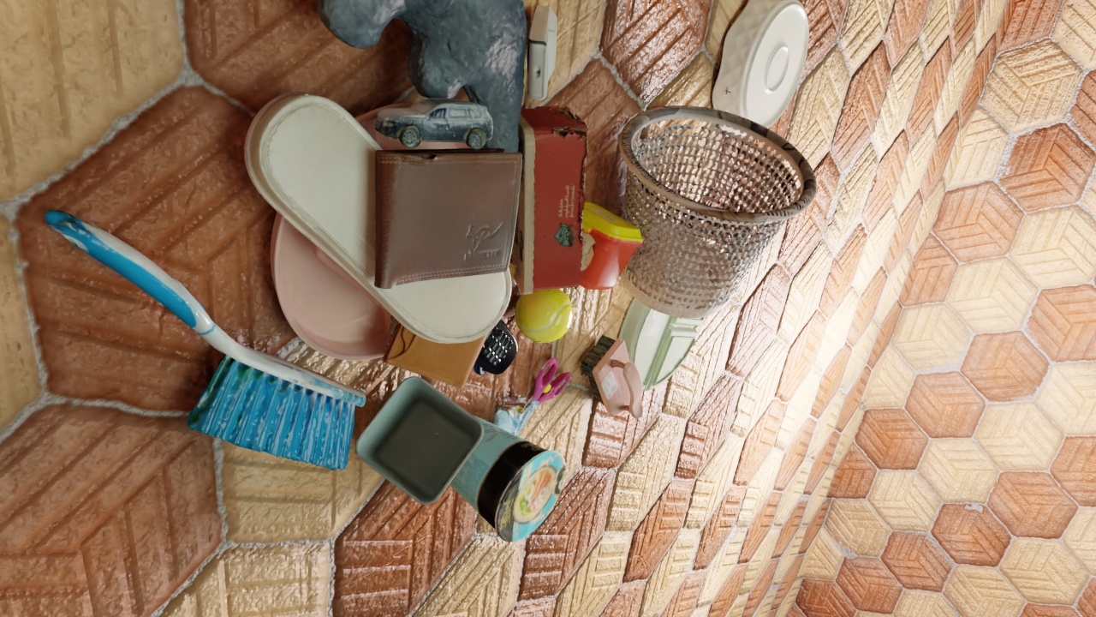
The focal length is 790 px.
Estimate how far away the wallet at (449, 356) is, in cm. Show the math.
Endpoints: (507, 268), (443, 382)
True span: about 12.1 cm
Span in pixels = sqrt((507 - 443)^2 + (382 - 268)^2) = 131 px
Depth = focal length * true span / span in pixels = 790 * 12.1 / 131 = 73.0 cm
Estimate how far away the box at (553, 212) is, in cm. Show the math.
Endpoints: (552, 106), (546, 290)
True span: about 17.8 cm
Span in pixels = sqrt((552 - 546)^2 + (290 - 106)^2) = 184 px
Depth = focal length * true span / span in pixels = 790 * 17.8 / 184 = 76.4 cm
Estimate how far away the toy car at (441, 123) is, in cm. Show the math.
Endpoints: (374, 123), (493, 126)
True span: about 8.8 cm
Span in pixels = sqrt((493 - 374)^2 + (126 - 123)^2) = 119 px
Depth = focal length * true span / span in pixels = 790 * 8.8 / 119 = 58.4 cm
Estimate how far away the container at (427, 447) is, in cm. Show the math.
Endpoints: (449, 399), (389, 481)
True span: about 9.7 cm
Span in pixels = sqrt((449 - 389)^2 + (481 - 399)^2) = 102 px
Depth = focal length * true span / span in pixels = 790 * 9.7 / 102 = 75.1 cm
